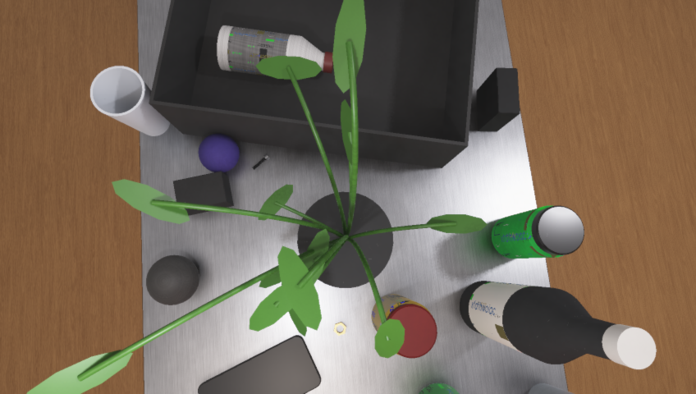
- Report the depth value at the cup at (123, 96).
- Approximately 57.0 cm.
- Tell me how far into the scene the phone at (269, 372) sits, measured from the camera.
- Approximately 56.7 cm.
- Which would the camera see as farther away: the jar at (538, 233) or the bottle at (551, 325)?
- The jar.
